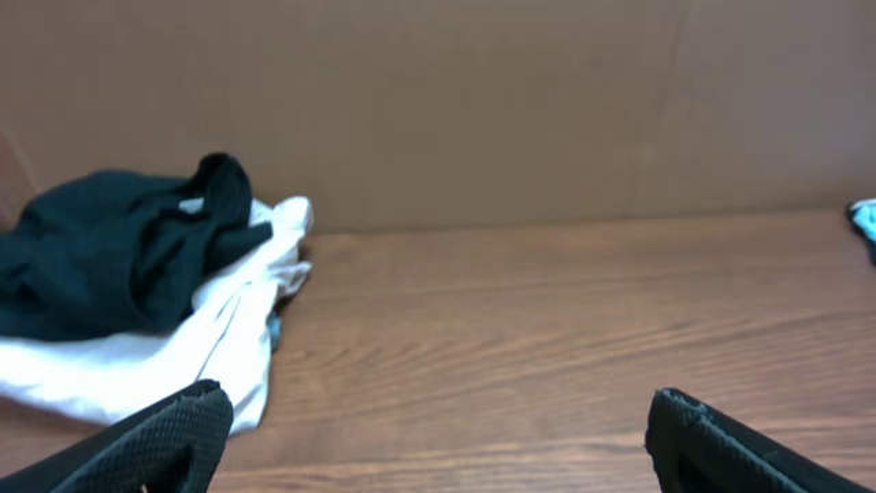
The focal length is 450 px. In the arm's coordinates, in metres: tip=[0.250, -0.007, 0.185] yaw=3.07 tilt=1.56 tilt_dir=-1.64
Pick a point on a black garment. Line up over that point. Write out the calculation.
Black garment: at (111, 255)
Spot straight below the gripper: below the image
Gap right in the image ≈ -0.227 m
Gap up in the image ≈ 0.200 m
Image right, in the arm's axes = (cos(yaw), sin(yaw)) = (cos(3.07), sin(3.07)) = (-0.997, 0.072)
Image up, in the arm's axes = (-sin(yaw), cos(yaw)) = (-0.072, -0.997)
Move = gap right * image right + gap up * image up = -0.227 * (-0.997, 0.072) + 0.200 * (-0.072, -0.997) = (0.212, -0.216) m
New position = tip + move = (0.250, -0.007) + (0.212, -0.216) = (0.462, -0.223) m
Length of the move = sqrt(0.212^2 + (-0.216)^2) = 0.303 m
Already lined up (within 0.02 m)? 0.303 >= 0.02, so no
